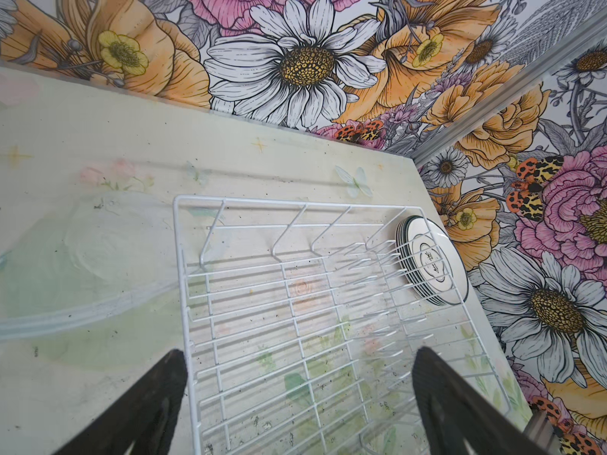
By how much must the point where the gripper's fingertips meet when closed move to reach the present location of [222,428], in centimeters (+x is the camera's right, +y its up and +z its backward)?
(-8.8, -16.0, -19.4)

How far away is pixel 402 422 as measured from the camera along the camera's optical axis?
1.377 ft

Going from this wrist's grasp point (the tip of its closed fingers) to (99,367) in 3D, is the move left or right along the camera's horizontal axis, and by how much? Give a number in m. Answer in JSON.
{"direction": "left", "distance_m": 0.199}

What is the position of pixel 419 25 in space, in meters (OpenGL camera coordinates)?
(0.209, 0.343, -0.453)

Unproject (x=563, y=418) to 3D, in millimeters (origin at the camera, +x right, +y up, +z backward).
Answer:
(631, -433, -642)

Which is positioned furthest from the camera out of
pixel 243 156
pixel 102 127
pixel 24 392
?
pixel 243 156

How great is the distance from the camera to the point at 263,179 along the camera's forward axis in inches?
18.28

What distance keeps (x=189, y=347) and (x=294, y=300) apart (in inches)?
8.44

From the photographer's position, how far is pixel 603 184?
22.45 inches

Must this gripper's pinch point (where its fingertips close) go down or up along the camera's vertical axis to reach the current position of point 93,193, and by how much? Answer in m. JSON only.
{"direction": "up", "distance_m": 0.086}

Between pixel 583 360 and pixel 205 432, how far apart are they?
82.8 centimetres

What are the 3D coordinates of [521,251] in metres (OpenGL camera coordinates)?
(0.581, -0.060, -0.690)

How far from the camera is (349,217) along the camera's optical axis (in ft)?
1.823

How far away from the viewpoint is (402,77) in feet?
1.813

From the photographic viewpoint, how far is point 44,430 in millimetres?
221

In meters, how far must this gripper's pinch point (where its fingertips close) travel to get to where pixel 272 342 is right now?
0.281

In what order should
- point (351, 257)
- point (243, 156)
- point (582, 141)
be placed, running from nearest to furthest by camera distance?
point (243, 156) → point (351, 257) → point (582, 141)

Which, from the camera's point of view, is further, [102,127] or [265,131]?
[265,131]

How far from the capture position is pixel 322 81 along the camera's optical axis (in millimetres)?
503

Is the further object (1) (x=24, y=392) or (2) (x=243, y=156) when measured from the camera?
(2) (x=243, y=156)

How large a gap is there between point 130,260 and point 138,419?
0.283 meters

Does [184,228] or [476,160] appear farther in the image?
[476,160]

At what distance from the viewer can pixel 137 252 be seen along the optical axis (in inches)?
12.18

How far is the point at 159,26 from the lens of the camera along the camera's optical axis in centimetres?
34.3

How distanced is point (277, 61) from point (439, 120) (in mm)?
538

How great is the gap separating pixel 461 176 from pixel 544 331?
0.435 metres

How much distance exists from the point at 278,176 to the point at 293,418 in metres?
0.355
